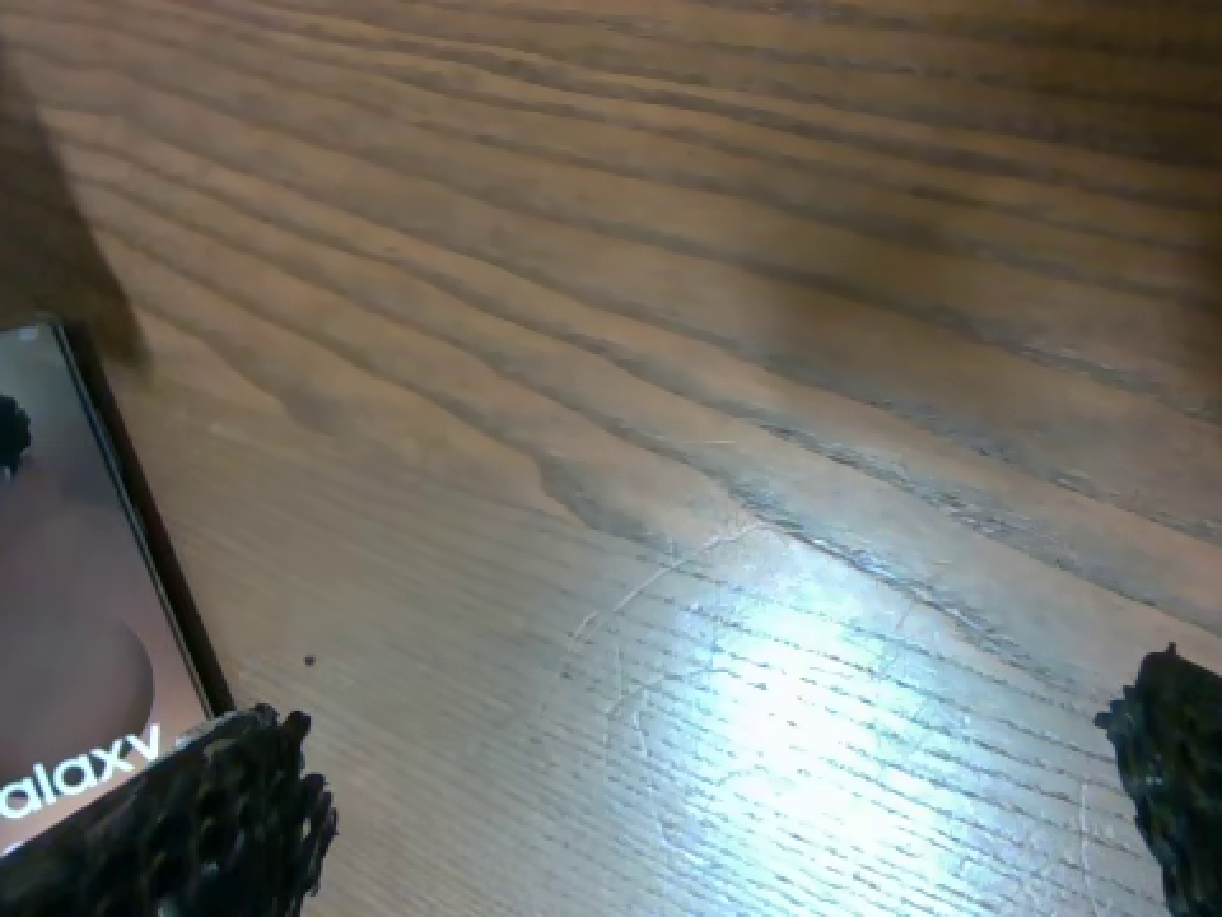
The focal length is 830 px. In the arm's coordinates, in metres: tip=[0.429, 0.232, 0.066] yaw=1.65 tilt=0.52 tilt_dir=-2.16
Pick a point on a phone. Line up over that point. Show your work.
Phone: at (44, 671)
Spot straight below the gripper: (836, 595)
Error right in the picture ≈ -0.212 m
Error up in the picture ≈ -0.039 m
Picture right, in the arm's axes = (cos(yaw), sin(yaw)) = (cos(1.65), sin(1.65)) = (-0.079, 0.997)
Picture up, in the arm's axes = (-sin(yaw), cos(yaw)) = (-0.997, -0.079)
Move = error right · picture right + error up · picture up = -0.212 · (-0.079, 0.997) + (-0.039) · (-0.997, -0.079) = (0.056, -0.208) m
New position = tip + move = (0.429, 0.232) + (0.056, -0.208) = (0.485, 0.024) m
Length of the move = √(0.056² + (-0.208)²) = 0.215 m
Lined up before the move (within 0.02 m)? 0.215 ≥ 0.02, so no
